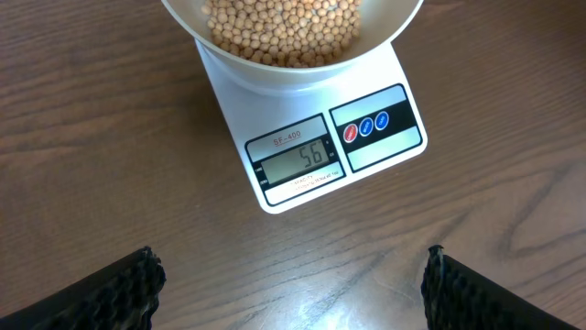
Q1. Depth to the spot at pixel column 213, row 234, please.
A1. Measured from the camera, the spot at pixel column 213, row 234 is 0.251 m away.

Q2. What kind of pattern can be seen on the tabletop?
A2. Dark wood grain

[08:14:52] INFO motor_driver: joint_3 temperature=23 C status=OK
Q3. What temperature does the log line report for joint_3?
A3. The log line reports a temperature of 23 C for joint_3.

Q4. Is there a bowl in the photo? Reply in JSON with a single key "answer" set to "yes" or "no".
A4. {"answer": "yes"}

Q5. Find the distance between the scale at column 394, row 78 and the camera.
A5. Along the camera's viewing axis, the scale at column 394, row 78 is 0.251 m out.

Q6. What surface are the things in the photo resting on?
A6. They are resting on a brown wooden surface.

